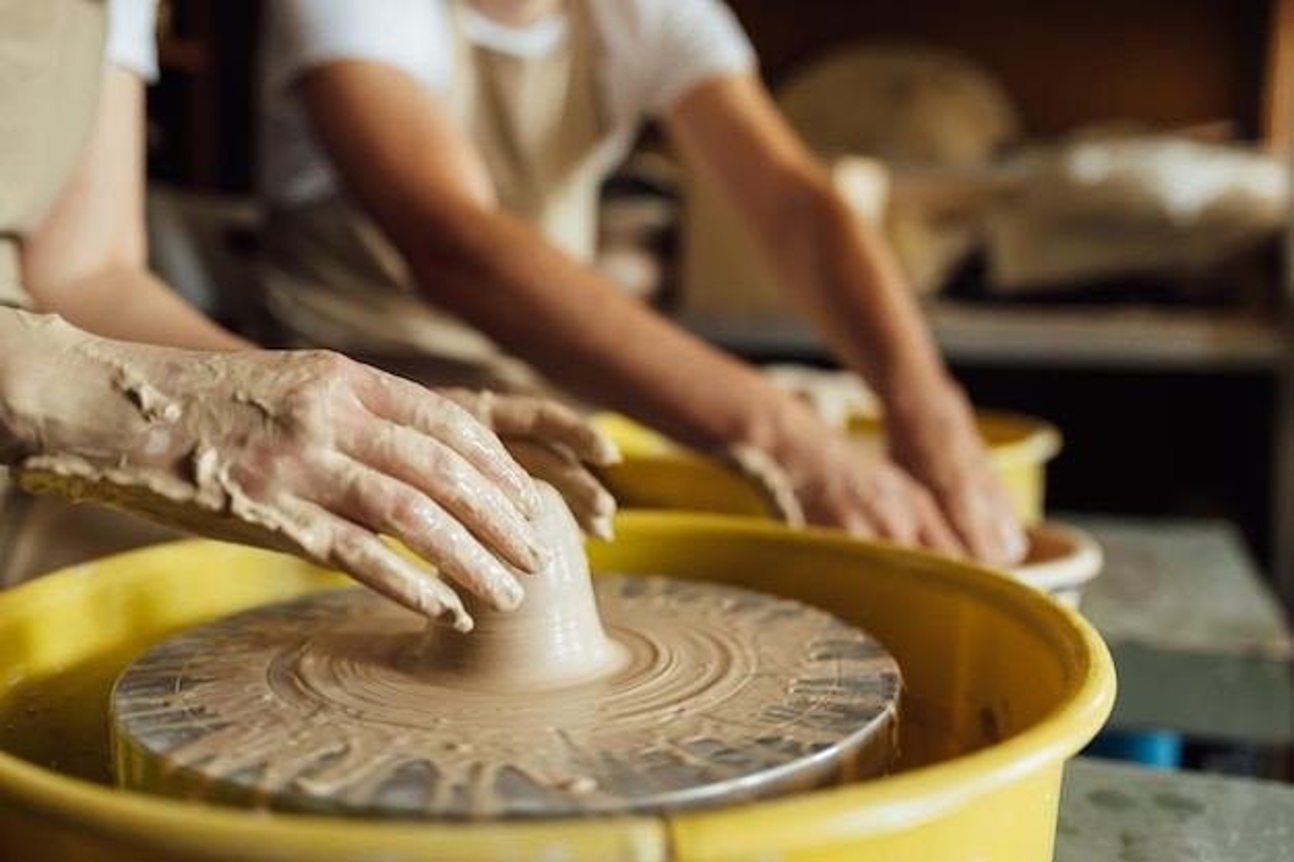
- Between the wooden shelf at (x=1042, y=335) and pixel (x=3, y=519), which is further from where the shot was taken?
- The wooden shelf at (x=1042, y=335).
- Between pixel (x=174, y=559) and pixel (x=242, y=734), which is further from where the shot was taken?
- Pixel (x=174, y=559).
- I'm checking: pixel (x=1284, y=406) further than 40 inches from the camera? Answer yes or no.
- Yes.
- In the actual world, the wooden shelf at (x=1042, y=335) is how far from pixel (x=174, y=559)? A rough figure will do.
- 54 inches.
